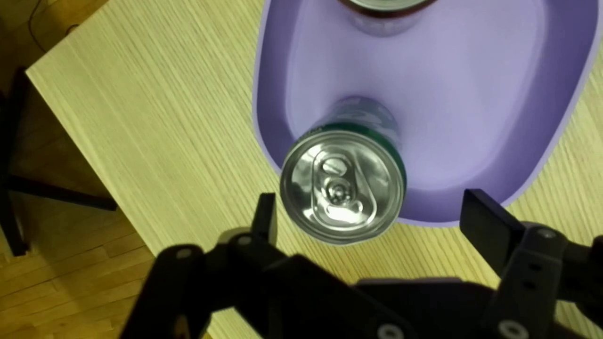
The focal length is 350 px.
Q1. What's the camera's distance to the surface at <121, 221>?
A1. 124 cm

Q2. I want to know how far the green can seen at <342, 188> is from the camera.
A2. 15 cm

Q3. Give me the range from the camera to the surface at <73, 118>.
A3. 29 cm

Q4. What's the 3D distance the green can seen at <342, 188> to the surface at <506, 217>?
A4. 6 cm

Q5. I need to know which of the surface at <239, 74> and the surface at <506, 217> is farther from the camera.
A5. the surface at <239, 74>

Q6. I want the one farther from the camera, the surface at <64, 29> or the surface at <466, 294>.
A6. the surface at <64, 29>

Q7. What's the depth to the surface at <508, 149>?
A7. 23 cm

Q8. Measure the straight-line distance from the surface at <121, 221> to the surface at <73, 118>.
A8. 108 cm

